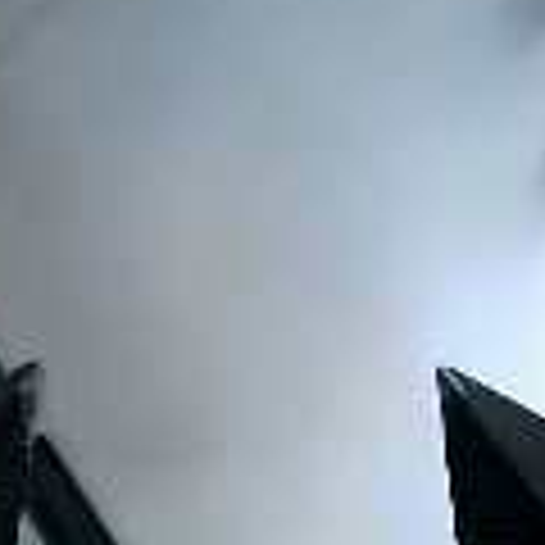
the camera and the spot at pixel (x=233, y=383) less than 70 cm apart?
Yep.
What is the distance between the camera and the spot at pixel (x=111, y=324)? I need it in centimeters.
About 47.3 cm from the camera.
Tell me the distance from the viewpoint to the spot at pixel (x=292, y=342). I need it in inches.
Somewhere near 17.4 in.
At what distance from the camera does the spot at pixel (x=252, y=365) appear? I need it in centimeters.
44.7 cm.
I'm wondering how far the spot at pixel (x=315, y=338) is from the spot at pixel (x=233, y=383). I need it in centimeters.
About 4.1 cm.
